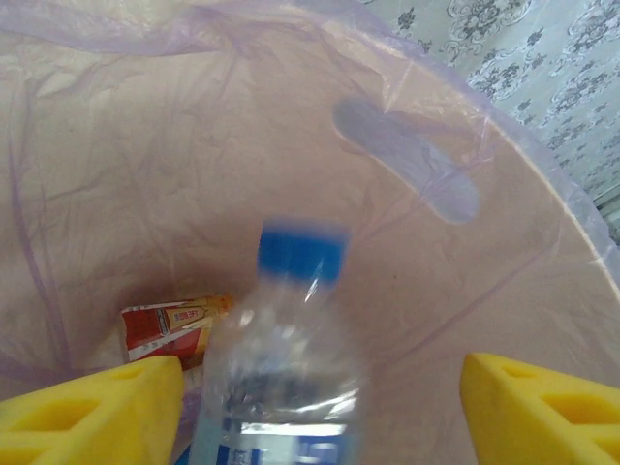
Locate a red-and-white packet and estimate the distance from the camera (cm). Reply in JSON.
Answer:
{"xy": [165, 329], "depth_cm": 29.8}

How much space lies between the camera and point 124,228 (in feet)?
0.814

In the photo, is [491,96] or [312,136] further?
[491,96]

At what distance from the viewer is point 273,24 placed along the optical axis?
156 mm

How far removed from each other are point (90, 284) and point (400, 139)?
0.744 feet

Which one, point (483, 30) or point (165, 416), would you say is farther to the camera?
point (483, 30)

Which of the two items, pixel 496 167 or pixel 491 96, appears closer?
pixel 496 167

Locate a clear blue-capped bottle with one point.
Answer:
[291,358]

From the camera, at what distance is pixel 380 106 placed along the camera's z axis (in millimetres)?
173

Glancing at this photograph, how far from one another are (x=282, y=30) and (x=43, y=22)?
86mm

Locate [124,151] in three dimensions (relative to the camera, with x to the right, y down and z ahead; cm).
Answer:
(-10.0, -4.3, 19.9)

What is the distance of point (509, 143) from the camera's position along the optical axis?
156mm

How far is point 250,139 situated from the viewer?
21.3 cm

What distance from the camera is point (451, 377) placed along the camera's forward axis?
0.195 meters

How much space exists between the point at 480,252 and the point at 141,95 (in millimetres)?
172

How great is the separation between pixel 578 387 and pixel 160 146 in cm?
20.5

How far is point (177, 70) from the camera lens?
0.168 m

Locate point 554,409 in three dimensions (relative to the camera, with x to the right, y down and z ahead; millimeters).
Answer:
(42, 31, 65)

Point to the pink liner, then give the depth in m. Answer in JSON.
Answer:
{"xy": [465, 291], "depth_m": 0.185}

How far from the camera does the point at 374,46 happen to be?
0.514ft
